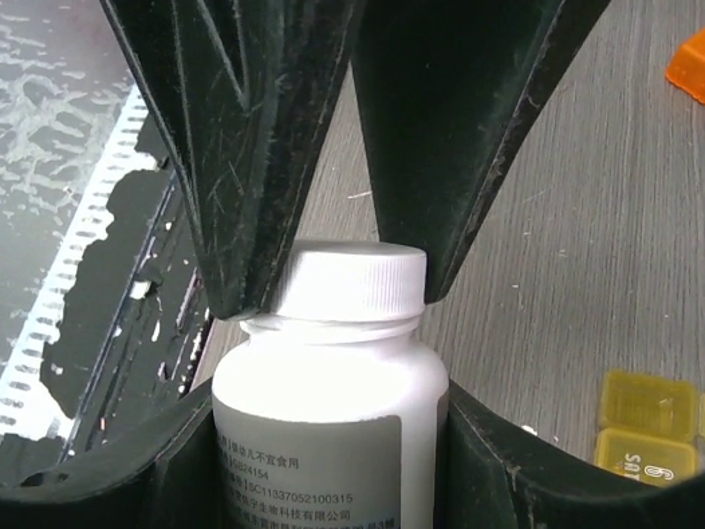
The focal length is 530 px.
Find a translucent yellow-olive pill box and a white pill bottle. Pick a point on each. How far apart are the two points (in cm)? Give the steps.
Translucent yellow-olive pill box: at (649, 425), depth ≈ 24.4 cm
White pill bottle: at (321, 476), depth ≈ 9.2 cm
Offset across the image ≈ 14.9 cm
Depth offset = 24.4 − 9.2 = 15.2 cm
Distance = √(offset across the image² + depth offset²) = √(14.9² + 15.2²) = 21.3 cm
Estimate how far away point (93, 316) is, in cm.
33.9
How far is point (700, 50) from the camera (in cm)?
30.3
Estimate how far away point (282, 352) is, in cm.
9.7
